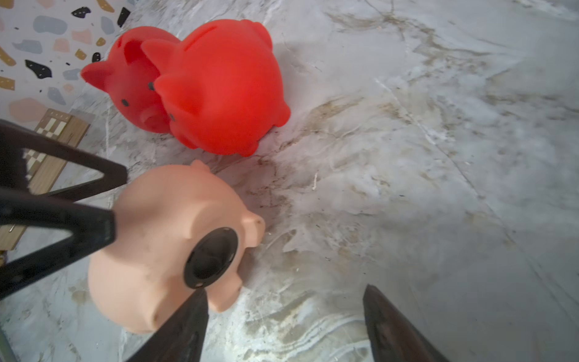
Query: What's the distance from my viewpoint to the surface at 448,173?
Result: 164mm
Query: What distance is the surface at 160,240 from the camera at?
Result: 118mm
Query: The surface at 240,159 — depth?
Result: 240mm
Query: Is the surface at 206,197 less than 300mm from the camera?
Result: yes
Query: Give me the depth of the surface at 422,286.
Result: 147mm
